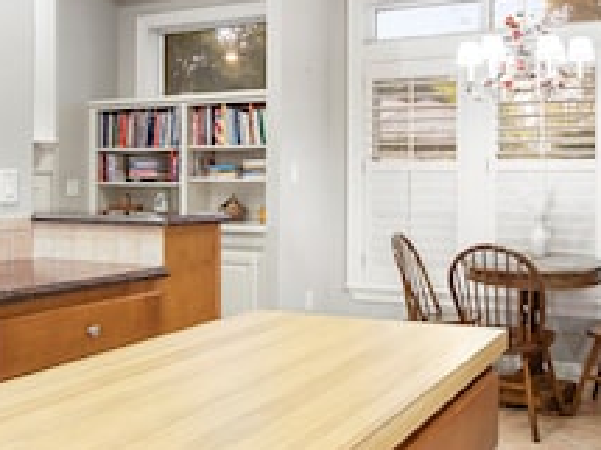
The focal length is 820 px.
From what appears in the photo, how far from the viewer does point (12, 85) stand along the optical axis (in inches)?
107

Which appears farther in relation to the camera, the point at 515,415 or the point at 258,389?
the point at 515,415

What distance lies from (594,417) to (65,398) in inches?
139

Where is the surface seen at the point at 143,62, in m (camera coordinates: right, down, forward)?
(-1.16, -1.21, 6.01)

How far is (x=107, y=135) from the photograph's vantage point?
5.77 metres

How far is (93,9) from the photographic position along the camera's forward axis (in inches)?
230

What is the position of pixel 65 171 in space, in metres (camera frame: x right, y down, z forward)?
(-1.62, -0.38, 5.67)

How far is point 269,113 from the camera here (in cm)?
474

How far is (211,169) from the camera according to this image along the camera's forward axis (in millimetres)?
5424

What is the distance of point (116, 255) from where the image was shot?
2719 millimetres

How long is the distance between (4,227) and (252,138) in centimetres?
254

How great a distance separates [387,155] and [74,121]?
222 cm

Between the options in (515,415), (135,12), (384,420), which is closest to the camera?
(384,420)

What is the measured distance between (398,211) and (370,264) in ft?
1.26

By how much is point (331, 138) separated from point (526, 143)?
48.2 inches

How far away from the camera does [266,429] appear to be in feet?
3.02

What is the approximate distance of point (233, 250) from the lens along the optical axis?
197 inches

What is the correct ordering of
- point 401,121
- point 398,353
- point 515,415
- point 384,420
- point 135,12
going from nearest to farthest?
point 384,420 → point 398,353 → point 515,415 → point 401,121 → point 135,12

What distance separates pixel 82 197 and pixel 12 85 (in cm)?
313

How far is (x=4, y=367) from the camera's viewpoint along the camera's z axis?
2.04 m

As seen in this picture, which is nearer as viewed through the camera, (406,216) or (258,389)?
(258,389)

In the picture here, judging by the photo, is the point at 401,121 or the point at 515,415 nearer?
the point at 515,415

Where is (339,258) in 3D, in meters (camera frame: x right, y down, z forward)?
(0.25, 0.20, 5.30)
